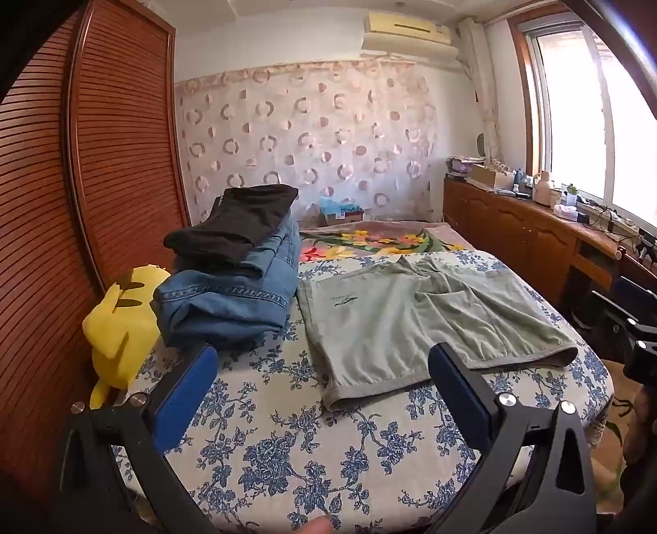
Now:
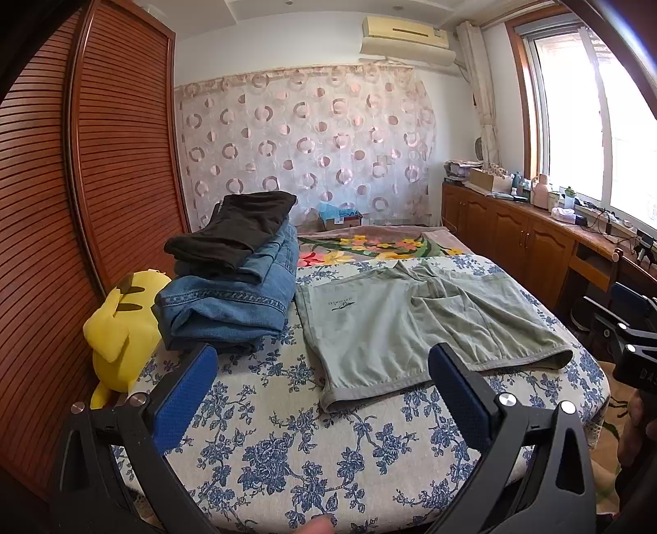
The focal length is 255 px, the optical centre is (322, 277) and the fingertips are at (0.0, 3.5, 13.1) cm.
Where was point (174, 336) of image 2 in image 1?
[173, 332]
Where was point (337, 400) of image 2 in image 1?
[341, 398]
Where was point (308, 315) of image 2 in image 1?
[310, 310]
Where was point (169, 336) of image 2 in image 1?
[168, 332]
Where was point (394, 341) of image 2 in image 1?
[398, 338]
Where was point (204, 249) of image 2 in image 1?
[204, 244]
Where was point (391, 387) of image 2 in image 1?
[396, 385]
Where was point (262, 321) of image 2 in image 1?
[263, 316]
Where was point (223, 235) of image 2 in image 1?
[223, 228]
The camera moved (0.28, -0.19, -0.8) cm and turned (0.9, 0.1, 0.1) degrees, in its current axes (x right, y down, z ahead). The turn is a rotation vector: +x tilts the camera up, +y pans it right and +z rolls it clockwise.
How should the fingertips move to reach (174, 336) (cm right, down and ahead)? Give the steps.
In image 1: (173, 332)
Lens distortion: too large to triangulate
Depth by eye ~ 27.0 cm
Right of the camera ~ -18.2 cm
Down from the camera ~ 7.3 cm
Offset = (right, down, depth) - fingertips = (-18.2, 7.3, 27.0) - (0.0, 3.5, 13.1) = (-18.2, 3.8, 13.9) cm
Would the fingertips close on that exact spot? no
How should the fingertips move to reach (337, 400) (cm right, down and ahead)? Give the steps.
In image 1: (341, 398)
Lens distortion: small
Corrected for the turn = (341, 398) rotated by (-0.9, -0.1, -0.1) degrees = (341, 403)
Shift in x = 341 - 337 = 4 px, too small to triangulate
Depth by eye ~ 25.2 cm
Right of the camera ~ 1.7 cm
Down from the camera ~ 13.4 cm
Offset = (right, down, depth) - fingertips = (1.7, 13.4, 25.2) - (0.0, 3.5, 13.1) = (1.7, 9.9, 12.1) cm
Would the fingertips close on that exact spot? no
